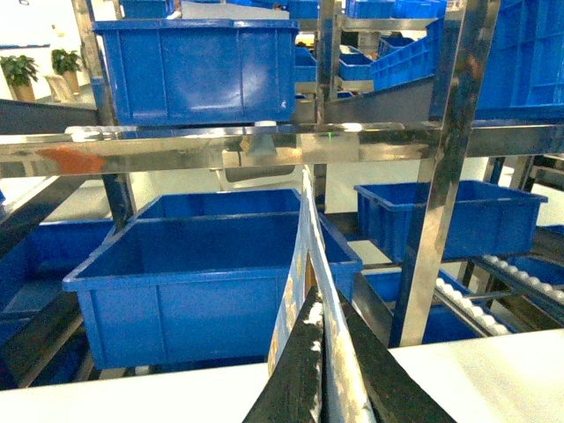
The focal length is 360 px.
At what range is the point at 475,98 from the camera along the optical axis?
1.289 feet

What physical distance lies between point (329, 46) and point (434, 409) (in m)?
1.11

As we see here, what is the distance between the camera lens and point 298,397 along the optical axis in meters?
0.06

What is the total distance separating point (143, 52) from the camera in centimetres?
59.7

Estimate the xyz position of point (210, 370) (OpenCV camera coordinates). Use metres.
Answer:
(-0.120, 0.226, 0.529)

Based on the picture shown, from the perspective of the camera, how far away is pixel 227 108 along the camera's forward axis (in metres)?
0.64

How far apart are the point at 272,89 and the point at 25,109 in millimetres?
466

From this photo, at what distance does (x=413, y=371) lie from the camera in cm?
52.3

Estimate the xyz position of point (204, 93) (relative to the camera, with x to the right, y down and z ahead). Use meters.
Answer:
(-0.152, -0.225, 0.630)

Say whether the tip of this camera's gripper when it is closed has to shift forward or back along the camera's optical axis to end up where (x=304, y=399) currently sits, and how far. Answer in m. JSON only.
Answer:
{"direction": "back", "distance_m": 0.038}

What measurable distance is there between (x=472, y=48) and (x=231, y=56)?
0.40 meters

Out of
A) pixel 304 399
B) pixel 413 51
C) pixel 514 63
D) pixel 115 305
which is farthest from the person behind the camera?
pixel 413 51

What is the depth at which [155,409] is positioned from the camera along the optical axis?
1.560ft

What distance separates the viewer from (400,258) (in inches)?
39.49

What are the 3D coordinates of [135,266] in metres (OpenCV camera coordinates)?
(-0.352, 0.106, 0.803)

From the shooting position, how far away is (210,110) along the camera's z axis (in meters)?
0.64

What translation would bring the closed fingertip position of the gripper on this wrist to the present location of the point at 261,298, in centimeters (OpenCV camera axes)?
(-5.7, 10.6, 48.0)

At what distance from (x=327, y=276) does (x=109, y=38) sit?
0.66 meters

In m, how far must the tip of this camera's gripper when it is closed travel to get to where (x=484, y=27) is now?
0.39

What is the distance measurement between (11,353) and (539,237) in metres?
1.36

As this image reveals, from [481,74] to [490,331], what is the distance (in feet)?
1.67

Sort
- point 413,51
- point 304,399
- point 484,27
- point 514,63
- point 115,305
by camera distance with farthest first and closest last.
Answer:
point 413,51
point 115,305
point 514,63
point 484,27
point 304,399

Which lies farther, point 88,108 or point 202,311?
point 88,108

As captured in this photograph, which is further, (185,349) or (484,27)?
(185,349)

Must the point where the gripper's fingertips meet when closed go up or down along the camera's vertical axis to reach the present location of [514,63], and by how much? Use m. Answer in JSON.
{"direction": "up", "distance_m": 0.224}

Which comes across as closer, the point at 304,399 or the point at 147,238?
the point at 304,399

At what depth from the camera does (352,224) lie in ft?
4.21
